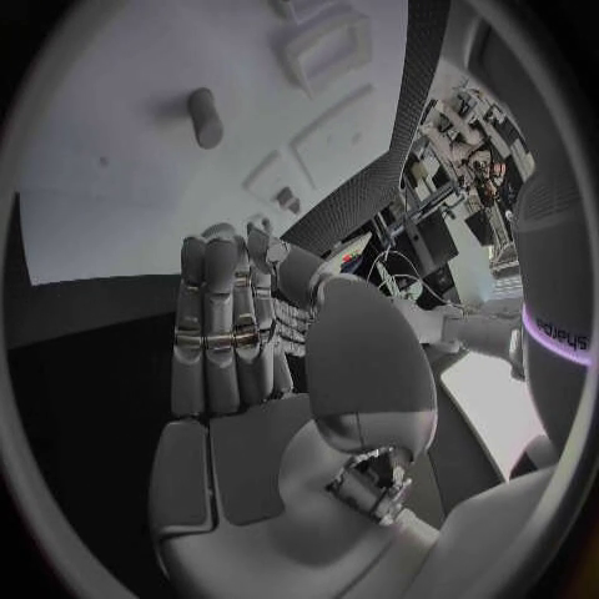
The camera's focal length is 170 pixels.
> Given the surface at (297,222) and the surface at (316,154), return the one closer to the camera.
the surface at (316,154)
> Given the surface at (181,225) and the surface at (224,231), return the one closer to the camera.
the surface at (181,225)
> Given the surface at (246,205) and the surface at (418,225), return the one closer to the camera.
the surface at (246,205)
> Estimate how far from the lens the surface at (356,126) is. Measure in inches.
~6.4 in
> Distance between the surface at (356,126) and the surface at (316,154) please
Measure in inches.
~2.4 in
